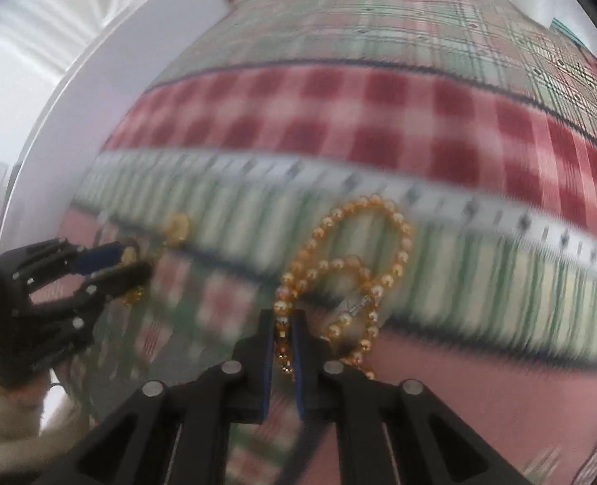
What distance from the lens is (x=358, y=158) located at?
0.131m

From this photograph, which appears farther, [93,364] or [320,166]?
[93,364]

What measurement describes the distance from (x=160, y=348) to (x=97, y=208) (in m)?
0.173

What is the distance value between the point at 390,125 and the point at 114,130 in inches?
12.37

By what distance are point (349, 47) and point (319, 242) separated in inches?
6.24

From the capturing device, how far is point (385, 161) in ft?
0.413

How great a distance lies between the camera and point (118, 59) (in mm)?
182

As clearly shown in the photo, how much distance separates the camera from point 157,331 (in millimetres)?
147

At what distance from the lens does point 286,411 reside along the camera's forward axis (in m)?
0.110

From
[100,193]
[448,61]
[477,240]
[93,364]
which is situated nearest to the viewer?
[477,240]

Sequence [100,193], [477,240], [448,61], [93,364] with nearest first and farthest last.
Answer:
1. [477,240]
2. [448,61]
3. [93,364]
4. [100,193]

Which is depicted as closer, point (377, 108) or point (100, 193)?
point (377, 108)

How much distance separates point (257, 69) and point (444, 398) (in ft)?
0.833

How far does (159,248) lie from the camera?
16.2 cm

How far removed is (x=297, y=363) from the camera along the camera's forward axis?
0.077 m

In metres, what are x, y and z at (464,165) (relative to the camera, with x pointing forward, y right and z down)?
(0.111, 0.089, -0.041)

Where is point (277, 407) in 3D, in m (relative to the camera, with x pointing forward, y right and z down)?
(0.112, -0.009, 0.085)

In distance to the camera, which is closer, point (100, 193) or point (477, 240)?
point (477, 240)

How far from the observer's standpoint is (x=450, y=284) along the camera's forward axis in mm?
102

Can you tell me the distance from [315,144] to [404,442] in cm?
14.6

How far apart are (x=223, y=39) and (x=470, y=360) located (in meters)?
0.348

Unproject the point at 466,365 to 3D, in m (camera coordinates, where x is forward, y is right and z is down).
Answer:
(0.090, 0.079, 0.056)

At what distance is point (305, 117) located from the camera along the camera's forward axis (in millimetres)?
149
